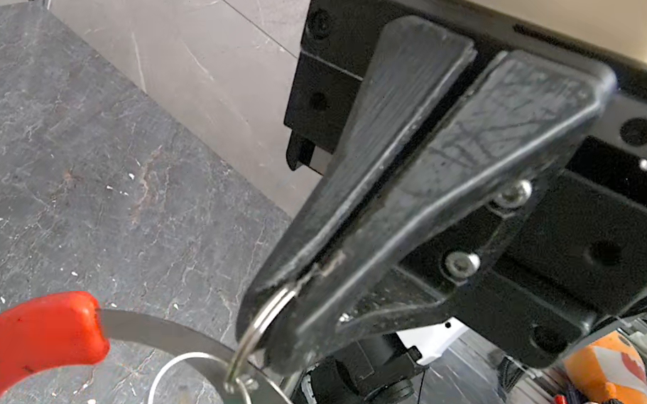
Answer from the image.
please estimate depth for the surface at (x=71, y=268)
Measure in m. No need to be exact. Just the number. 0.48
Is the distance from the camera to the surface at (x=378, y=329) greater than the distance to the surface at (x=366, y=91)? Yes
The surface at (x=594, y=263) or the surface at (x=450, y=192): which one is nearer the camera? surface at (x=450, y=192)
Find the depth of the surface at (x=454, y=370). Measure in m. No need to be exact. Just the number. 0.80
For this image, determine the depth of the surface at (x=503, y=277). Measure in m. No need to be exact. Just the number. 0.15
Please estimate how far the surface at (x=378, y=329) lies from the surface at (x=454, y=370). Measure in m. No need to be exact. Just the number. 0.72
